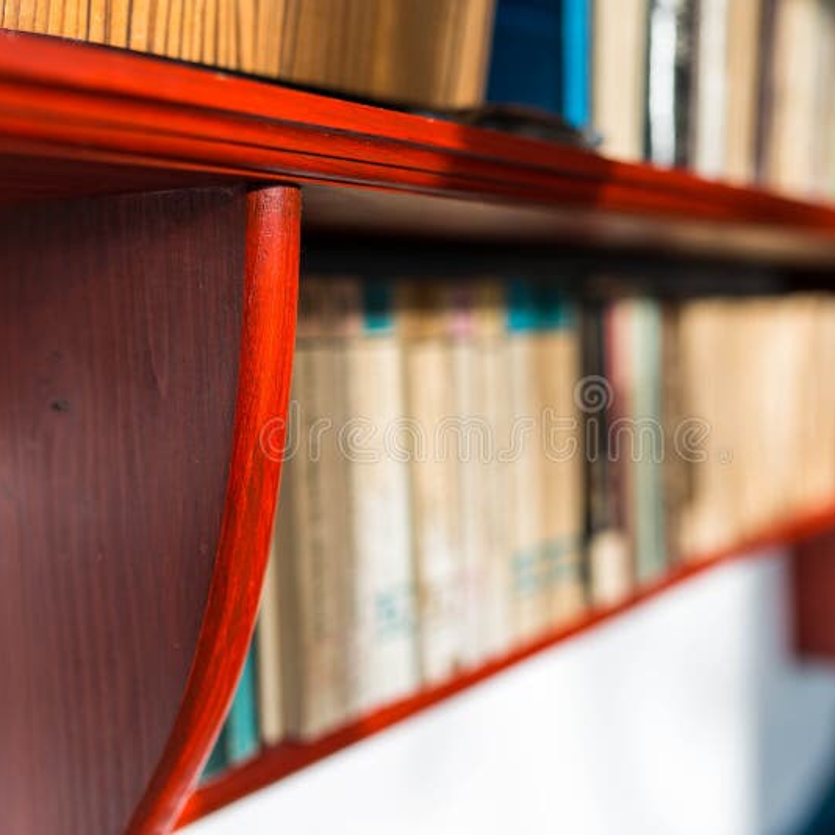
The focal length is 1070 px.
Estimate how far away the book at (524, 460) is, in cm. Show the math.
Endpoints: (522, 283), (531, 636)
Real size ≈ 24.3 cm
Size in pixels = √((531 - 522)² + (636 - 283)²) = 353 px
Distance = focal length × real size / size in pixels = 1070 × 24.3 / 353 = 73.7 cm
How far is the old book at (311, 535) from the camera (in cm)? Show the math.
Endpoints: (311, 278), (311, 736)
Real size ≈ 24.9 cm
Size in pixels = 736 - 278 = 458 px
Distance = focal length × real size / size in pixels = 1070 × 24.9 / 458 = 58.2 cm
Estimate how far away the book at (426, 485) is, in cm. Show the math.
Endpoints: (423, 285), (444, 680)
Real size ≈ 24.3 cm
Size in pixels = √((444 - 423)² + (680 - 285)²) = 396 px
Distance = focal length × real size / size in pixels = 1070 × 24.3 / 396 = 65.7 cm
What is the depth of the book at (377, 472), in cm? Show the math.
Endpoints: (377, 284), (382, 705)
Real size ≈ 24.3 cm
Size in pixels = √((382 - 377)² + (705 - 284)²) = 421 px
Distance = focal length × real size / size in pixels = 1070 × 24.3 / 421 = 61.8 cm
